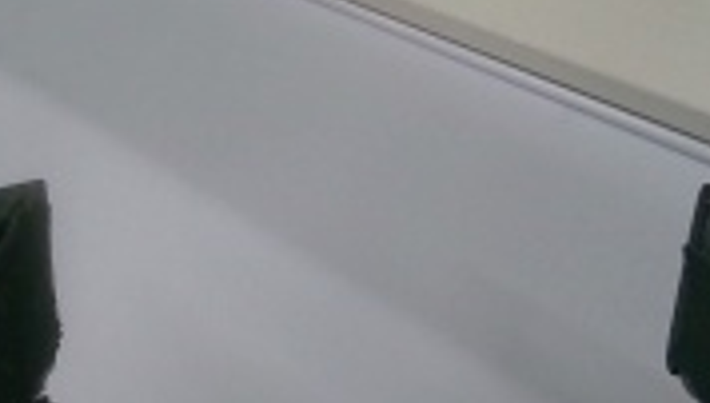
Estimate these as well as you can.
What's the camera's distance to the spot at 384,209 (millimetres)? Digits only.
229
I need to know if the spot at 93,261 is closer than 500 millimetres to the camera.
yes
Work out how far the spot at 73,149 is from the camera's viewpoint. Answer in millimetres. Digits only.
257
